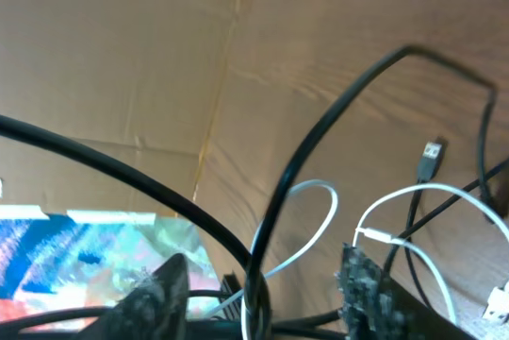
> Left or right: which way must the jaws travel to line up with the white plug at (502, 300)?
Right, no doubt.
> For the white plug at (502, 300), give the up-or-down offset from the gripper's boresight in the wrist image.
Just 11.0 cm down.
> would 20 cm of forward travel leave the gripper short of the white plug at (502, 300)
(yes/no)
no
